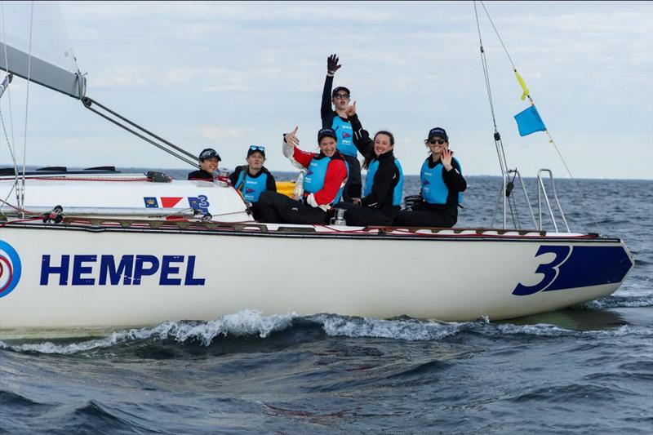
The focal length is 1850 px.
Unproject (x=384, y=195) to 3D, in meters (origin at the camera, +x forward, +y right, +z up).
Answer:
(15.60, 0.49, 0.19)

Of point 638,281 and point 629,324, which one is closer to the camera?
point 629,324

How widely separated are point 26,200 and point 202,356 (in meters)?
2.32

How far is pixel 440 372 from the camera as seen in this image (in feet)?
39.7

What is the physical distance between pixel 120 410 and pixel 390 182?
6.00m

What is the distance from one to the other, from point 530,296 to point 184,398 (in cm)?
603

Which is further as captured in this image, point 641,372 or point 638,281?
point 638,281

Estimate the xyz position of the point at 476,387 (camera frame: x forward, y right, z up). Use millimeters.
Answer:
(11445, 928, -1052)

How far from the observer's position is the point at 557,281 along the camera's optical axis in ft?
52.8

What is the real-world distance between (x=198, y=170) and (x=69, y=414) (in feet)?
22.8

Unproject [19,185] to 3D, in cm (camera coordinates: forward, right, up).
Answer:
(1395, -232, 24)

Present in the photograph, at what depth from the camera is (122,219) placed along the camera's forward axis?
13375 millimetres

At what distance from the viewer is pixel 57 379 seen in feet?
36.7

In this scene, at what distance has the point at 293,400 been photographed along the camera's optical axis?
35.4 feet

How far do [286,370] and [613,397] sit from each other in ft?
7.77

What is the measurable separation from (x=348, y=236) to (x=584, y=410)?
3.94m

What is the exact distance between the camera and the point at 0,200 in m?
13.3

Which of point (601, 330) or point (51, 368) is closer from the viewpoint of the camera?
point (51, 368)

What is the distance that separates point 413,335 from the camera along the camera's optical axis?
14.2 m

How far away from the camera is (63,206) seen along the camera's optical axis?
14.2 meters

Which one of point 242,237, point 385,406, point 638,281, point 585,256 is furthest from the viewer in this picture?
point 638,281

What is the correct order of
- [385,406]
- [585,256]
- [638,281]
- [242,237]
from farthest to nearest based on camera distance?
[638,281] → [585,256] → [242,237] → [385,406]

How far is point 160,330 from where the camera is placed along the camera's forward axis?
43.7ft
